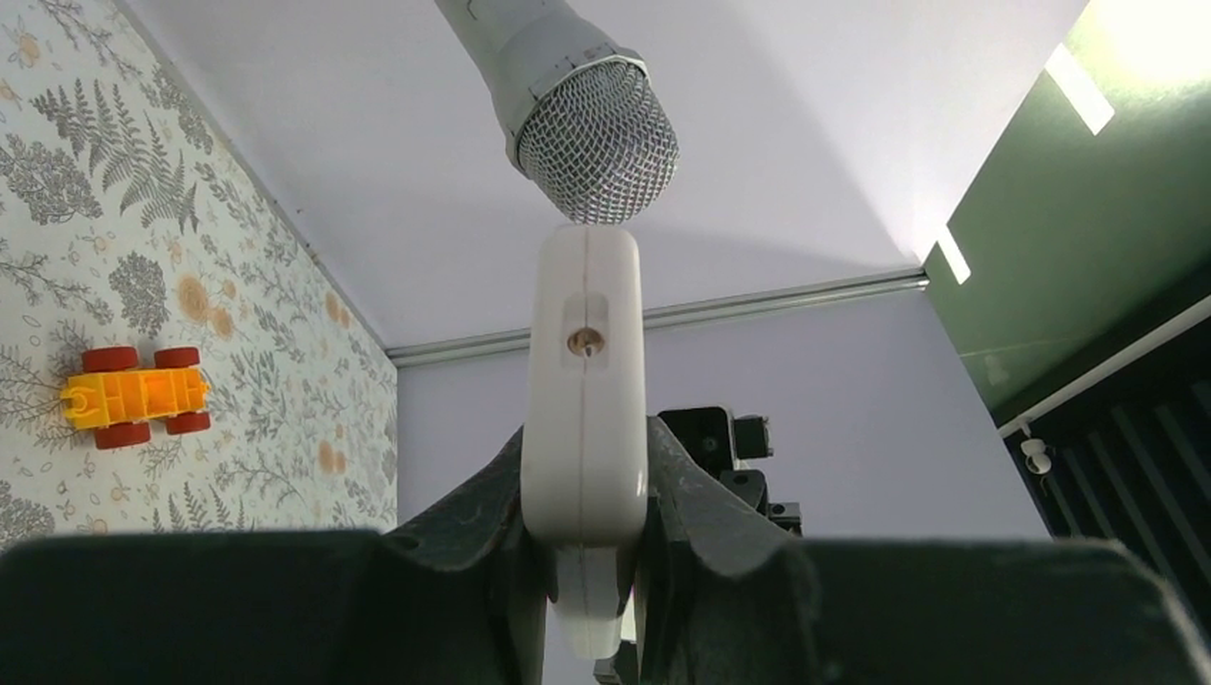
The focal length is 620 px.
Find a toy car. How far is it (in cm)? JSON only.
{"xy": [119, 396], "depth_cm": 37.6}
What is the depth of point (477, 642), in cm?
6.0
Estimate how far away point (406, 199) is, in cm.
74.9
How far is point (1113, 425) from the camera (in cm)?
220.6
